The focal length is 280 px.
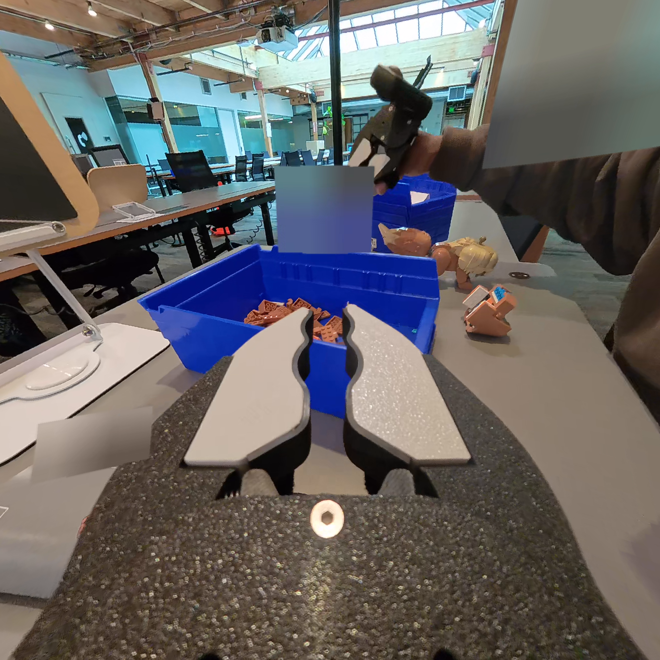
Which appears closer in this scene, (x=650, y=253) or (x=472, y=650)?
(x=472, y=650)

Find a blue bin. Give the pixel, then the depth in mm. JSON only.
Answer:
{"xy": [214, 321], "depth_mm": 256}

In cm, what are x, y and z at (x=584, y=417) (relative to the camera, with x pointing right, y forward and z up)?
(24.2, 26.3, -8.3)

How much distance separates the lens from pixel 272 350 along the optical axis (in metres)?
0.097

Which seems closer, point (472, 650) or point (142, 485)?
point (472, 650)

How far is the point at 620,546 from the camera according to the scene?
0.595ft

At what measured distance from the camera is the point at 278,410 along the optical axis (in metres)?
0.075

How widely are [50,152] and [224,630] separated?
0.546m

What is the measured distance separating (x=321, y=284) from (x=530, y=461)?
383mm

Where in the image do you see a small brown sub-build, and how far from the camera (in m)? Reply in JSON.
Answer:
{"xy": [487, 314], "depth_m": 0.352}

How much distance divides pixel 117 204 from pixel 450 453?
2170 millimetres

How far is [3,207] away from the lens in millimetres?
316

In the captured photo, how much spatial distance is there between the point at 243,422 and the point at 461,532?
0.052 m

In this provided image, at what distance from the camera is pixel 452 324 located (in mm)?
407

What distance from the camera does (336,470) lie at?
0.234m

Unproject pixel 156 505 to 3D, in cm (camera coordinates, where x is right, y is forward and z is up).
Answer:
(-3.5, 5.5, -3.5)

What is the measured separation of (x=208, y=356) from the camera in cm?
30.7

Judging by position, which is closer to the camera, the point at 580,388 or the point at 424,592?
the point at 424,592

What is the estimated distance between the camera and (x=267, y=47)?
4977 mm
